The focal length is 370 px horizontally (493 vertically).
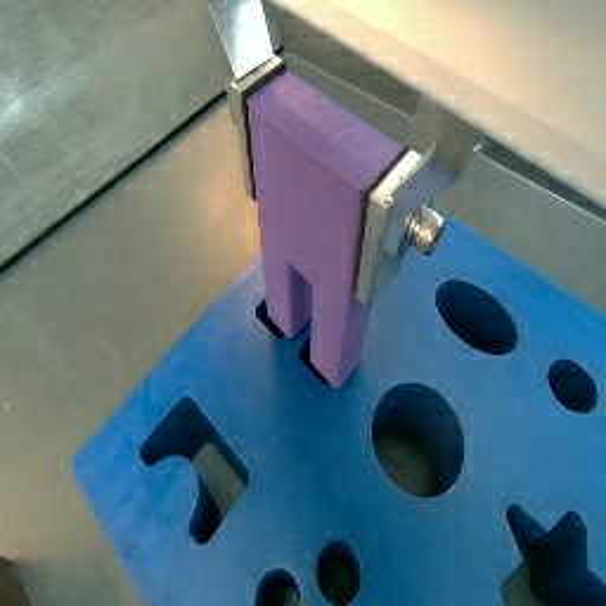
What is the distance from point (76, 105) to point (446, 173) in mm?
352

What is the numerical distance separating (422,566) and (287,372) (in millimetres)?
89

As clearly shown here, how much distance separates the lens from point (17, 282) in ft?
0.977

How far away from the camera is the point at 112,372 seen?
25.5 cm

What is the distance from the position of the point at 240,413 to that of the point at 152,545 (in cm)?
5.7

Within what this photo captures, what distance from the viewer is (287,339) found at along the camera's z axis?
203mm

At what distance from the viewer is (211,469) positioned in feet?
0.714

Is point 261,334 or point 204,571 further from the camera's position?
point 261,334

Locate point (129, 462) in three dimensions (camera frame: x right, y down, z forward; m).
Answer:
(-0.080, 0.058, 0.176)

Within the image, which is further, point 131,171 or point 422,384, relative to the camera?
point 131,171

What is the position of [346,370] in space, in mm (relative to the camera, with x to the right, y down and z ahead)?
(25, 25, 179)

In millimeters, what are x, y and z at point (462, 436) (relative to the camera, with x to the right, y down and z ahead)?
(79, 48, 174)

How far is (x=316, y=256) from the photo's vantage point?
140 mm

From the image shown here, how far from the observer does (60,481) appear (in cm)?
22.3

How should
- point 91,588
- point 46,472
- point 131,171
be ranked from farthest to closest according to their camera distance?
point 131,171
point 46,472
point 91,588

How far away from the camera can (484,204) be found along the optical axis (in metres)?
0.312

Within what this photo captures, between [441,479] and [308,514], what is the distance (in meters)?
0.087

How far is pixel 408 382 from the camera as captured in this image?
0.188 metres

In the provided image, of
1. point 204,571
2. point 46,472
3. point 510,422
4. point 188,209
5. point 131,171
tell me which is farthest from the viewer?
point 131,171

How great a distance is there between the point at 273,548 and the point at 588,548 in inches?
5.10

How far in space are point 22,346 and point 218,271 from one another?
149 millimetres

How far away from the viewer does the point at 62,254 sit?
30.9 cm

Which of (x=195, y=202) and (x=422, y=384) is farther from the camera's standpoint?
(x=195, y=202)
